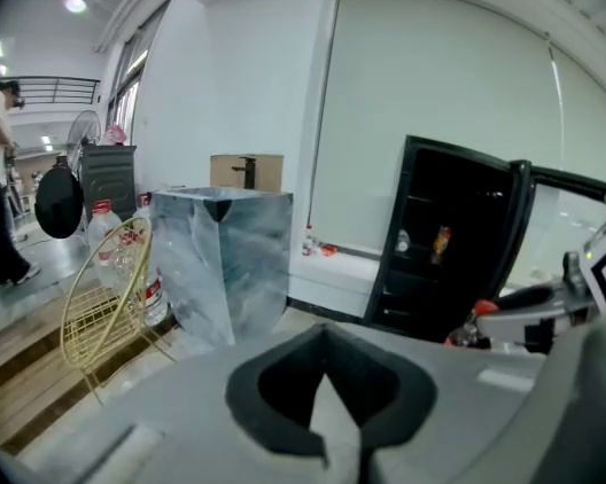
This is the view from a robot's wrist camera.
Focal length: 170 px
Q: Let me know the depth of point (372,233). Give it in m. Answer in a sentence.
A: Point (372,233) sits about 1.063m away.
Q: Estimate the distance that separates point (232,313) and point (245,260). Give it in m. Tell me briefly.
A: Looks like 0.219m.
Q: Point (372,153) or point (224,241): which one is nearer the camera? Tell me briefly.
A: Point (224,241), I think.
Q: Compute the depth of point (188,111) in camera coordinates. Give it in m. Answer in a sentence.
A: Its depth is about 1.063m.
